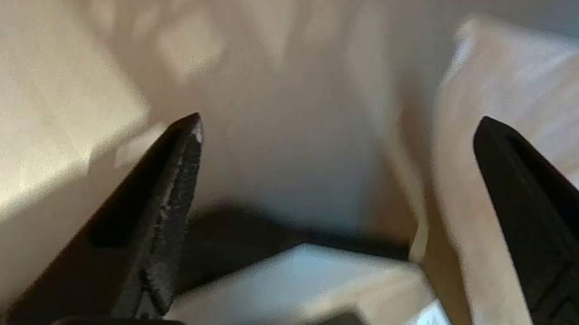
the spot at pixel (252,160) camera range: 0.718 m
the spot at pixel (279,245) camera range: 0.479 m
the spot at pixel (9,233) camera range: 0.654 m
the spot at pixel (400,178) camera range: 0.808 m
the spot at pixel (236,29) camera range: 0.640 m
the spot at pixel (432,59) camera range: 0.734 m
